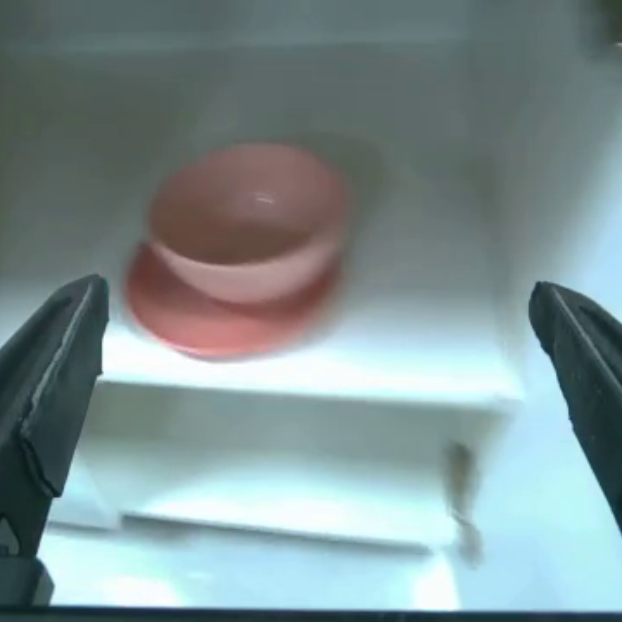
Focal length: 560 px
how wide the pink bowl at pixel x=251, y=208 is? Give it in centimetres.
15.0 cm
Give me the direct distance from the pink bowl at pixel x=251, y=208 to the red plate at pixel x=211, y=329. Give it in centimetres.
11.3 cm
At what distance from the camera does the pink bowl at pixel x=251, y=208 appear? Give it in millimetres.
471 mm
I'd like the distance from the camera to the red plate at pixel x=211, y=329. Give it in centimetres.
42.8 cm
